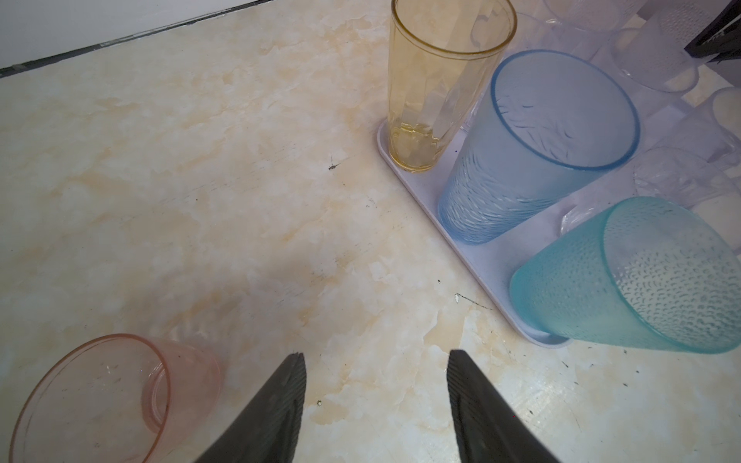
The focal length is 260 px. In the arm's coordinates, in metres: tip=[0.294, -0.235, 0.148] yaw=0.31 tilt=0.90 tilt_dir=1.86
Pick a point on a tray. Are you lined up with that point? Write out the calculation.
Tray: pixel (492, 261)
Spot straight below the gripper: (367, 358)
Error right in the image ≈ 0.122 m
Error up in the image ≈ 0.079 m
Image right, in the arm's axes = (cos(yaw), sin(yaw)) = (cos(0.31), sin(0.31)) = (0.952, 0.305)
Image up, in the arm's axes = (-sin(yaw), cos(yaw)) = (-0.305, 0.952)
Move = error right × image right + error up × image up = 0.122 × (0.952, 0.305) + 0.079 × (-0.305, 0.952) = (0.092, 0.112) m
New position = tip + move = (0.294, -0.235) + (0.092, 0.112) = (0.386, -0.123) m
Length of the move = √(0.092² + 0.112²) = 0.145 m
Lined up (within 0.02 m)? 0.145 ≥ 0.02, so no
